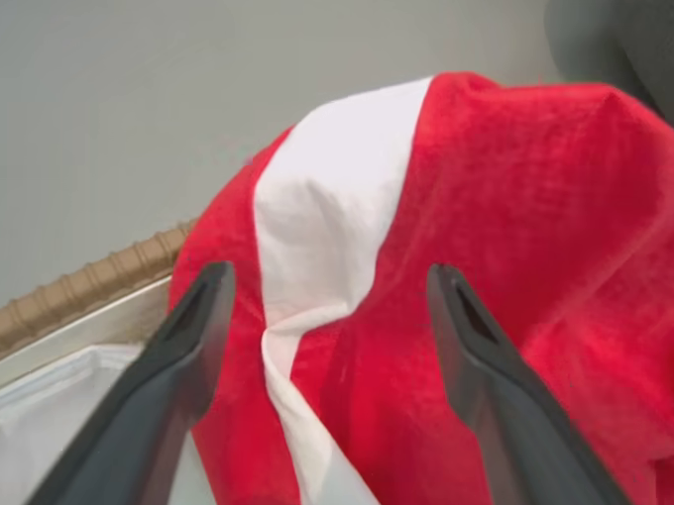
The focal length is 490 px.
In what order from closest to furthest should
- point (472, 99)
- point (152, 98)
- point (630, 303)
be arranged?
point (472, 99)
point (630, 303)
point (152, 98)

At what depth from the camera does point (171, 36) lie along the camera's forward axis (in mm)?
335

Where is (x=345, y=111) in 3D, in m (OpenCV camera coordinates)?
(0.003, -0.036, 0.122)

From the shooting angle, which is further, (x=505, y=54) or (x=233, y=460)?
(x=505, y=54)

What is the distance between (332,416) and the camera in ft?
0.518

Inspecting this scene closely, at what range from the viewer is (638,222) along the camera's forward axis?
128 millimetres

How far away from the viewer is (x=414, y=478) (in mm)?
162

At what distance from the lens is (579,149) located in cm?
12.7

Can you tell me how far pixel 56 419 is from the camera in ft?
0.471

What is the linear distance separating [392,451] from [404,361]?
0.034 metres

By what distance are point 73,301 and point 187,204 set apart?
17.4 cm

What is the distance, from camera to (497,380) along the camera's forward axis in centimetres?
7.6

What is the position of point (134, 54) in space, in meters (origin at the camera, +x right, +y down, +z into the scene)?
(-0.137, -0.136, 0.323)

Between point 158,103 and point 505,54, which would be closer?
point 158,103

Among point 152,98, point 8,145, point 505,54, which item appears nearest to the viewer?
point 8,145

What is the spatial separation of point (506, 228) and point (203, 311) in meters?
0.087

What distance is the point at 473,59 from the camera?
38.9cm

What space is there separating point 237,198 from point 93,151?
0.215m

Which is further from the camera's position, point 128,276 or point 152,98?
point 152,98

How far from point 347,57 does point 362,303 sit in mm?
276

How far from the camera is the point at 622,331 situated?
0.157m

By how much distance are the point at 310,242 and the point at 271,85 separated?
9.60 inches

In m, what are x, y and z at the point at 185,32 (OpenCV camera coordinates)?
(-0.106, -0.157, 0.338)
